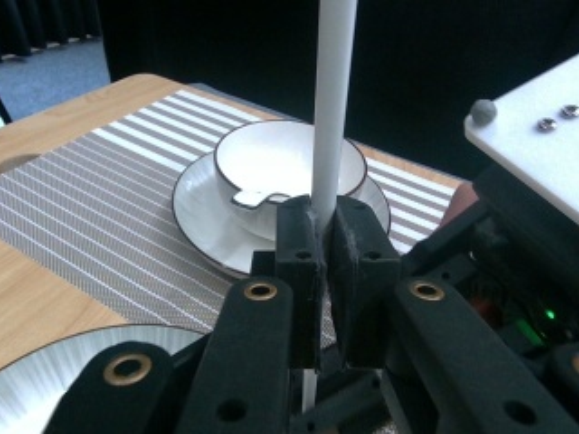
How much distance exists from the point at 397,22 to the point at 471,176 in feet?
1.749

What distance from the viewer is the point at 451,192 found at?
0.415 m

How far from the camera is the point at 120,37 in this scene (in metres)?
1.300

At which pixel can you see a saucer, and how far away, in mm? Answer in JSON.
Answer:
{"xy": [199, 203], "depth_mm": 330}

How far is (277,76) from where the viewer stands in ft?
4.661

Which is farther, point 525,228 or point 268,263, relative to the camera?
point 525,228

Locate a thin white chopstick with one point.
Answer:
[333, 91]

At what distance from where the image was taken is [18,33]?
187.6 cm

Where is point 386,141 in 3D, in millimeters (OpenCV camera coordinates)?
(333, -258, 1357)

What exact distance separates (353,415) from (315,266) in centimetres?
8.0

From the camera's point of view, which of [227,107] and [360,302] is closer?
[360,302]

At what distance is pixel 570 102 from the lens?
107 mm

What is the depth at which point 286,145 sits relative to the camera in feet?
1.113

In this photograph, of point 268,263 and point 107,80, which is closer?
point 268,263

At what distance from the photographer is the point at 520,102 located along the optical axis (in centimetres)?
11.3

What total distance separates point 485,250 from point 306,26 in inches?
50.41

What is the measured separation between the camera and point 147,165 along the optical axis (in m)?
0.393

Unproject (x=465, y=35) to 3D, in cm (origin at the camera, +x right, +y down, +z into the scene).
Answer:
(47.6, -49.0, 106.0)

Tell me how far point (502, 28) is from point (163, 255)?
1.089m
